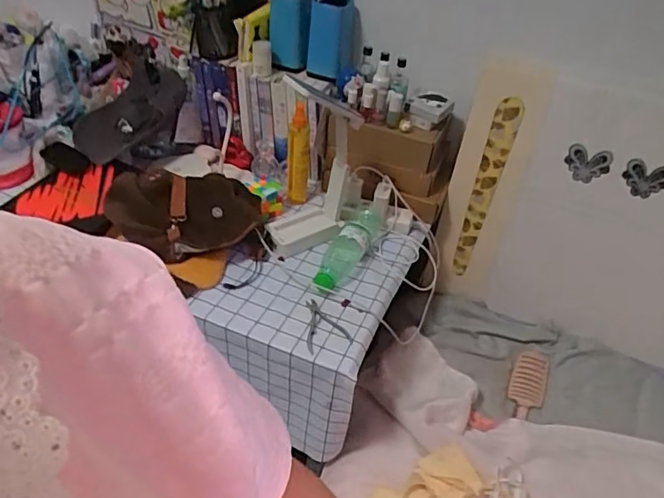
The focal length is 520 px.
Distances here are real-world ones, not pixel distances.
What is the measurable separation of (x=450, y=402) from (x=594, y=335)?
14.62 inches

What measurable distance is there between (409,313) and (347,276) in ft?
1.16

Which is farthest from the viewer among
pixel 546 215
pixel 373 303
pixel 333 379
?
pixel 546 215

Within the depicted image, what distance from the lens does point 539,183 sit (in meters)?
1.01

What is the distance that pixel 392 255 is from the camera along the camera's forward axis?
1000mm

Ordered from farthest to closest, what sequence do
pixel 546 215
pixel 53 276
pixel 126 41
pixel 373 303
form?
pixel 126 41 → pixel 546 215 → pixel 373 303 → pixel 53 276

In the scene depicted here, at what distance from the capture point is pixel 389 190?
3.379 feet

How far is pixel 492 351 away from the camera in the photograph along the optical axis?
44.43 inches

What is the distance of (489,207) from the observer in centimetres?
108.4

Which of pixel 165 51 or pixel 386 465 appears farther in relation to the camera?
pixel 165 51

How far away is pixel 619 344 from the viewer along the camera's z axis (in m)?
1.08

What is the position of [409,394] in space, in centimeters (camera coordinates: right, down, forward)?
(15.1, 28.3, 101.6)

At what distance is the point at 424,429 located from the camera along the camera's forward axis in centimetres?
95.5

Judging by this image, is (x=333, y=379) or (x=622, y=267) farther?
(x=622, y=267)

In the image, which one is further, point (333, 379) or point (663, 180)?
point (663, 180)

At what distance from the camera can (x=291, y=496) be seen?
14.65 inches

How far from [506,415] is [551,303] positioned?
10.32 inches

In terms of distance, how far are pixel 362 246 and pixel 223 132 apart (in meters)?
0.42

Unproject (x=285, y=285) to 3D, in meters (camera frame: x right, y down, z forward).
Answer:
(-0.081, 0.064, 0.924)

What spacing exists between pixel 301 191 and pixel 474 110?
0.38 m

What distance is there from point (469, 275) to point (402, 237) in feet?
0.75

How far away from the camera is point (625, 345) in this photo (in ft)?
3.58

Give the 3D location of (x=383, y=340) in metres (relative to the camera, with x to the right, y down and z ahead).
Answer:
(0.109, 0.191, 1.094)
